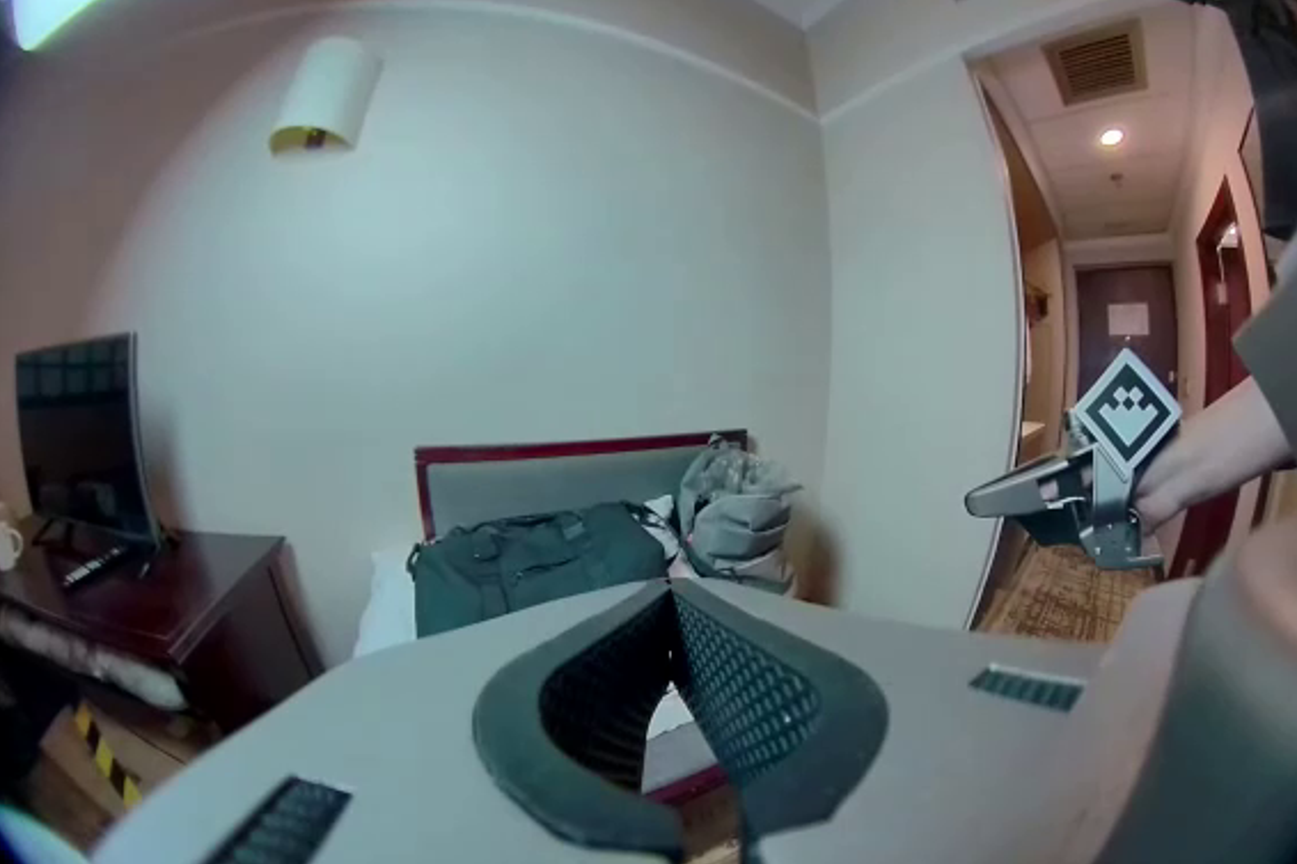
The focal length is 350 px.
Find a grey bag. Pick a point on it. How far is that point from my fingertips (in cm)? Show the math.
Where the fingertips would meet: at (686, 562), depth ≈ 11.0 cm
Grey bag: at (732, 493), depth ≈ 78.4 cm
Forward = object depth - fingertip depth = 78.4 - 11.0 = 67.4 cm
Right of the fingertips ≈ 15.3 cm
Down from the fingertips ≈ 16.0 cm
Straight-line distance = √(forward² + right² + down²) = √(67.4² + 15.3² + 16.0²) = 70.9 cm
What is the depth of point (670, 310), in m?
0.937
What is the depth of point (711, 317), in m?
0.998
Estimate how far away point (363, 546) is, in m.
0.641
